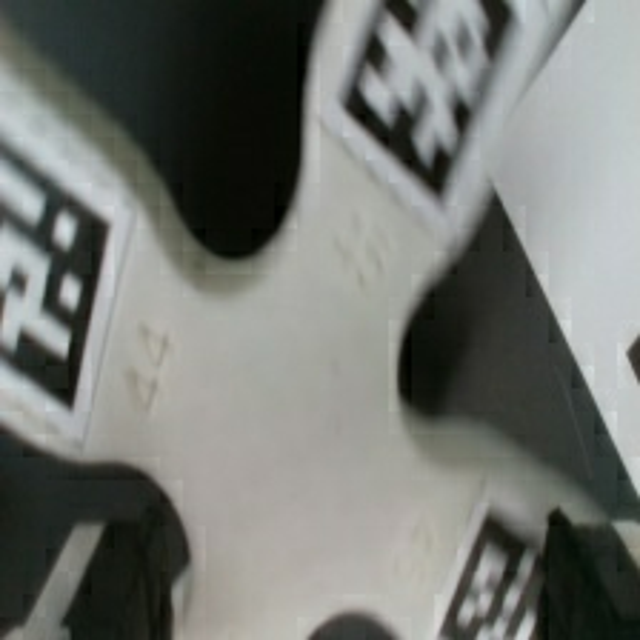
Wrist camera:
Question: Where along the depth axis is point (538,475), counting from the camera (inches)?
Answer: approx. 4.9in

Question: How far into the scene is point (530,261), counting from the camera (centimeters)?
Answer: approx. 11.2cm

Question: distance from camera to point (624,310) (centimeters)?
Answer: approx. 11.6cm

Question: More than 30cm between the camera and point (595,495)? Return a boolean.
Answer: false

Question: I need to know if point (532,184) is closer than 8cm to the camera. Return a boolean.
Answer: false

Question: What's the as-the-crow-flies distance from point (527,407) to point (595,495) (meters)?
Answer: approx. 0.028m

